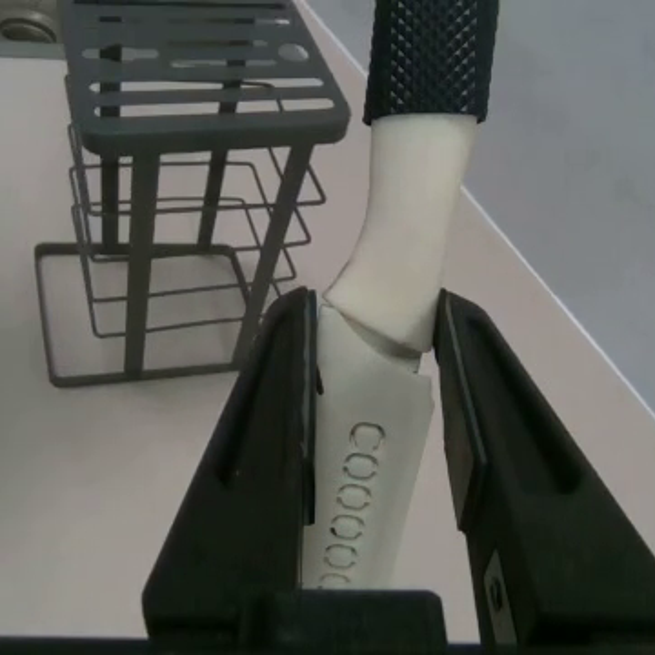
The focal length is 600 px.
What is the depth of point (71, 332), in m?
0.440
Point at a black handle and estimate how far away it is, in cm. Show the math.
Position in the image: (432, 55)
Endpoints: (372, 61), (492, 61)
Span in pixels = 492 - 372 = 120 px
Physical span ≈ 2.2 cm
Distance from the camera = focal length × physical span / span in pixels = 600 × 2.2 / 120 = 11.0 cm
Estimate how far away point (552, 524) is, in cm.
7.5
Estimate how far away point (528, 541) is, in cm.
7.2
